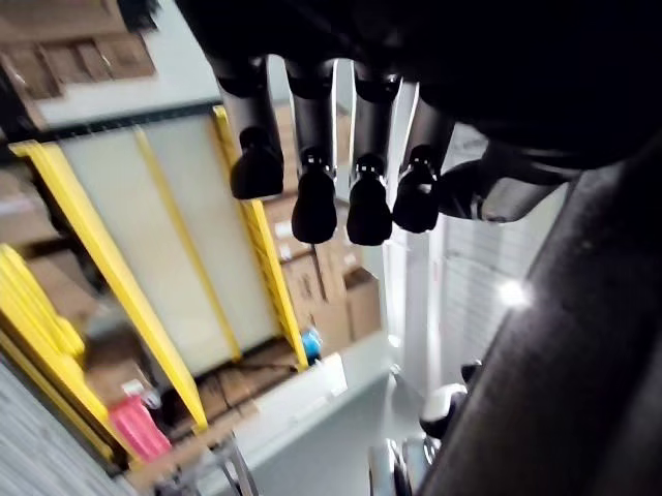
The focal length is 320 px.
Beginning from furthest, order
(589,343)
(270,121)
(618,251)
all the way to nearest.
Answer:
(270,121) > (589,343) > (618,251)

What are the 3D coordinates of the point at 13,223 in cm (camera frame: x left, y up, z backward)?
(110.0, 14.3, -108.6)

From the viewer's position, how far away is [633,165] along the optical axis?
6.1cm

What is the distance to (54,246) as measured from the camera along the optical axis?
49.92 inches

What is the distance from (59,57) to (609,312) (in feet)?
5.327

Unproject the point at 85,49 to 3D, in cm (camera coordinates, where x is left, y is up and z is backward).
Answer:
(88.4, 76.0, -111.7)

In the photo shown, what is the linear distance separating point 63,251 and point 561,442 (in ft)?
5.345

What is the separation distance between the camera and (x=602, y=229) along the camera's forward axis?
61 mm

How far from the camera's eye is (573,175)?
0.241 ft

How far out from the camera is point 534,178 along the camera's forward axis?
4.10 inches

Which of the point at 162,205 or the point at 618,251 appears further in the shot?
the point at 162,205

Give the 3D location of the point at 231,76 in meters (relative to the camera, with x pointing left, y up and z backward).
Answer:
(0.034, 0.060, -0.103)

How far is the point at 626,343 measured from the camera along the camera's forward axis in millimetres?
72

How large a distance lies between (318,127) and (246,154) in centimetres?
3.1

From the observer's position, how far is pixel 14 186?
1062 millimetres

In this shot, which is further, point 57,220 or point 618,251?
point 57,220

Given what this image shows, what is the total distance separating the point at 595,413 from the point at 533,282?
0.045 metres

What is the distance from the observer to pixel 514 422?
0.320 ft

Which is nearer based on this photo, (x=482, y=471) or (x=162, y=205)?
(x=482, y=471)

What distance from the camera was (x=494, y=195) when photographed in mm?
133

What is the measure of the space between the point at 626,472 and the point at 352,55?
0.128m

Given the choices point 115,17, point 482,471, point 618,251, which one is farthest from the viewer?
point 115,17

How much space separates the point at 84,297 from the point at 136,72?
0.919m
